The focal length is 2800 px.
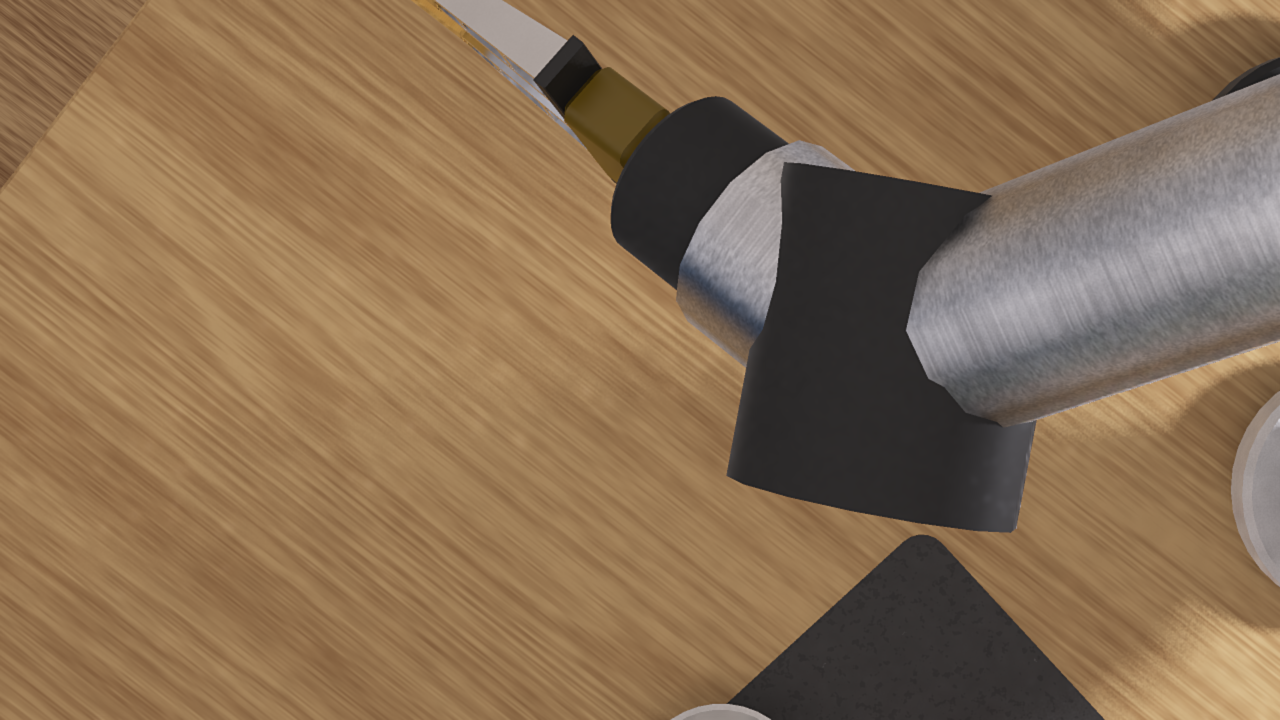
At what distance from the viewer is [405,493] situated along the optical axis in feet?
4.695

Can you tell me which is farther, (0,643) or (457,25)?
(0,643)

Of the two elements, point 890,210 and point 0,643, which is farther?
point 0,643

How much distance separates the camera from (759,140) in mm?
968

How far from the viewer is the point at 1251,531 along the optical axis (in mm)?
1398

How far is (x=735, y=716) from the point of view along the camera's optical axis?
1421mm

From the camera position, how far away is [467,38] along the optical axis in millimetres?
1061

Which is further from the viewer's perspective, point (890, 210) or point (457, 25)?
point (457, 25)

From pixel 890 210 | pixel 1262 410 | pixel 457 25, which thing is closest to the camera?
pixel 890 210

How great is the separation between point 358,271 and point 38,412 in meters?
0.179

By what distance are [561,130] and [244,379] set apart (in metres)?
0.206

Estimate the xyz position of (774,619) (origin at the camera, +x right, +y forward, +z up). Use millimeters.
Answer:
(69, 1434, -133)

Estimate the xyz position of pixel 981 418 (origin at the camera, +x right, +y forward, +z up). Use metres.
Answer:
(0.111, 0.909, -0.019)

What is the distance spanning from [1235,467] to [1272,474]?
0.029 m

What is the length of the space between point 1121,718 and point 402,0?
1.702 ft

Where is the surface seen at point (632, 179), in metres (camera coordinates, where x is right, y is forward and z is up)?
(-0.003, 0.971, 0.063)

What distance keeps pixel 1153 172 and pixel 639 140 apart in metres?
0.206

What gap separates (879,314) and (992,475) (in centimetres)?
6.6

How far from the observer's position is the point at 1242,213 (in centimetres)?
81.9

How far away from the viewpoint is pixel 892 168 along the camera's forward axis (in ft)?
4.666

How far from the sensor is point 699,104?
3.207 feet

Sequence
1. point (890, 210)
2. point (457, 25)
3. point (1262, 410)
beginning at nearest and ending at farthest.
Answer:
point (890, 210)
point (457, 25)
point (1262, 410)

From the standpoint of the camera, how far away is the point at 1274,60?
1.388 meters
